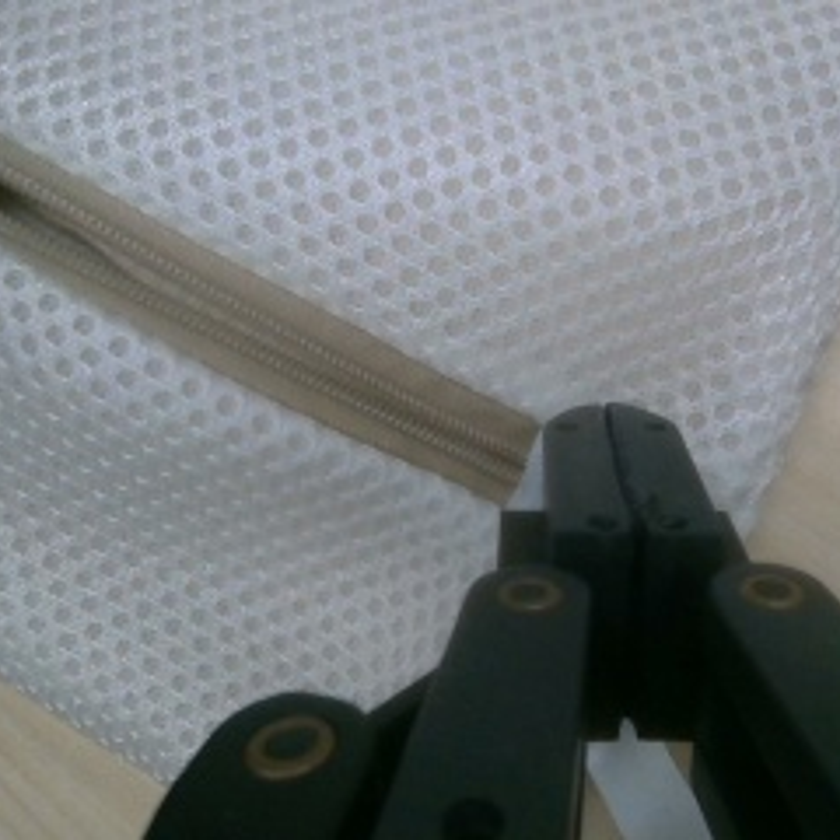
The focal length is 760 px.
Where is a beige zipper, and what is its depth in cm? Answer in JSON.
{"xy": [243, 323], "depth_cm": 10.4}
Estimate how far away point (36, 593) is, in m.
0.108
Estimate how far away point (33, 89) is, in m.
0.111
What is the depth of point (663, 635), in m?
0.072
